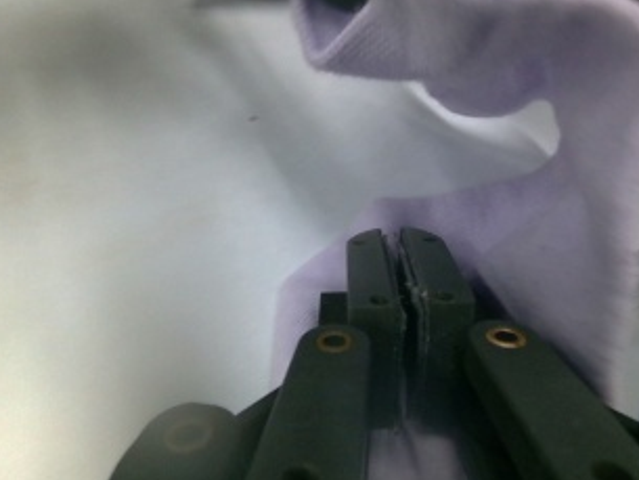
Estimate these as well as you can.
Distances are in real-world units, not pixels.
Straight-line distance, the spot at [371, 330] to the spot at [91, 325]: 0.085 m.
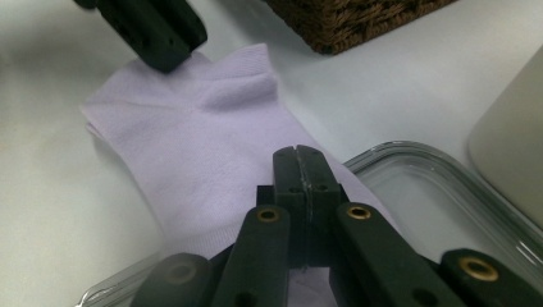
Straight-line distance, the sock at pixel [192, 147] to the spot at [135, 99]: 0.046 m.
